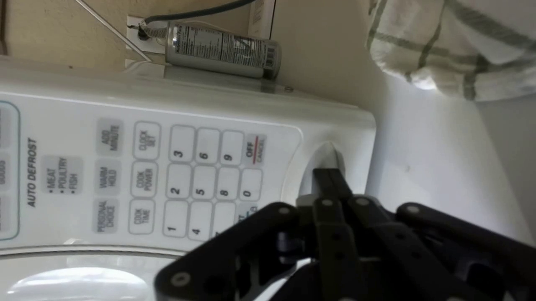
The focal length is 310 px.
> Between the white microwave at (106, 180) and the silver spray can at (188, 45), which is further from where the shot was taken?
The silver spray can.
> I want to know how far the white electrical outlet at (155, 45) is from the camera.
Around 0.695 meters.
